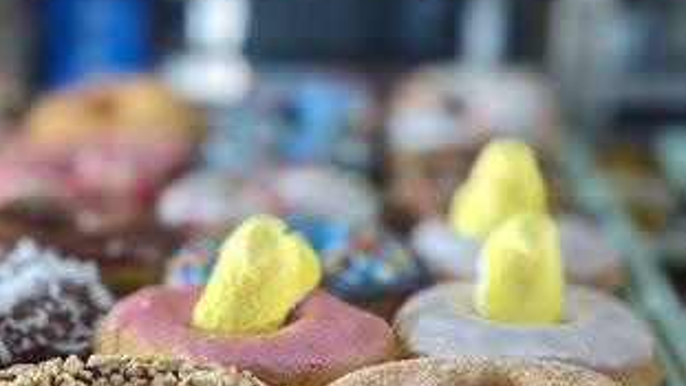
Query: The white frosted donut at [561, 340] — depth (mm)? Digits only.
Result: 557
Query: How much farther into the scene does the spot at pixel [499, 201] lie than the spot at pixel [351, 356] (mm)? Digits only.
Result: 151
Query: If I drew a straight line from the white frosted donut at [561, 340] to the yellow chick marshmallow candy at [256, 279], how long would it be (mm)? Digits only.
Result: 92
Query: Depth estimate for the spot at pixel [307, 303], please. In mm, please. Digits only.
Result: 579
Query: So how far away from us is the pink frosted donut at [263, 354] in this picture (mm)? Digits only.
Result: 536
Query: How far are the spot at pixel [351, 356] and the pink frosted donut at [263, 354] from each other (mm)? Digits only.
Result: 28
